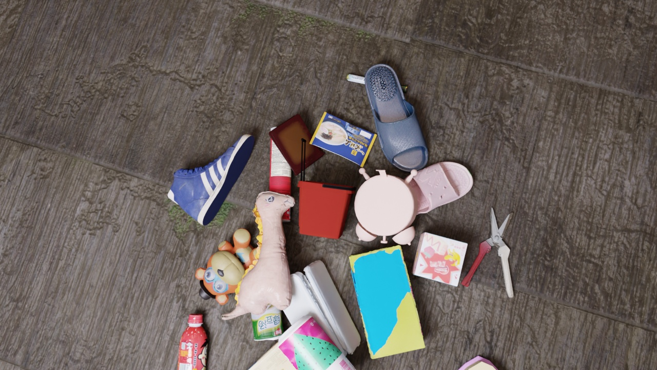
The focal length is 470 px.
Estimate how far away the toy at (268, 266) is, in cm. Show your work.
Edges: (289, 196), (254, 314)
Actual size parallel to the image plane ≈ 26.1 cm
Size in pixels = √((289 − 254)² + (314 − 196)²) = 123 px
Depth = focal length × actual size ÷ size in pixels = 470 × 26.1 ÷ 123 = 99.7 cm
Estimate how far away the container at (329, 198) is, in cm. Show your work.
Edges: (305, 139), (299, 232)
Actual size parallel to the image plane ≈ 20.3 cm
Size in pixels = √((305 − 299)² + (232 − 139)²) = 93 px
Depth = focal length × actual size ÷ size in pixels = 470 × 20.3 ÷ 93 = 102.6 cm
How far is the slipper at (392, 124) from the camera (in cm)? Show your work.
Edges: (376, 64), (411, 169)
Actual size parallel to the image plane ≈ 25.0 cm
Size in pixels = √((411 − 376)² + (169 − 64)²) = 111 px
Depth = focal length × actual size ÷ size in pixels = 470 × 25.0 ÷ 111 = 105.9 cm
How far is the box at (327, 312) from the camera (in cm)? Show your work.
Edges: (307, 265), (351, 354)
Actual size parallel to the image plane ≈ 21.3 cm
Size in pixels = √((351 − 307)² + (354 − 265)²) = 99 px
Depth = focal length × actual size ÷ size in pixels = 470 × 21.3 ÷ 99 = 101.1 cm
